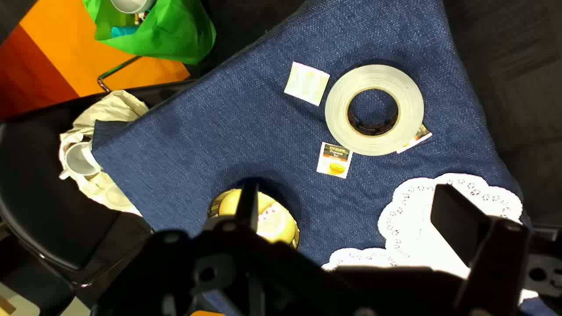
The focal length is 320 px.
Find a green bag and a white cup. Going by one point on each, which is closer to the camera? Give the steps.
Green bag: pixel (184, 39), depth ~ 116.3 cm
White cup: pixel (83, 159), depth ~ 85.9 cm
Comparison: 85.9 < 116.3
Answer: white cup
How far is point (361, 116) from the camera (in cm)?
54.7
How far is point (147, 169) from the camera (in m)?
0.71
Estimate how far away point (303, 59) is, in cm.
52.2
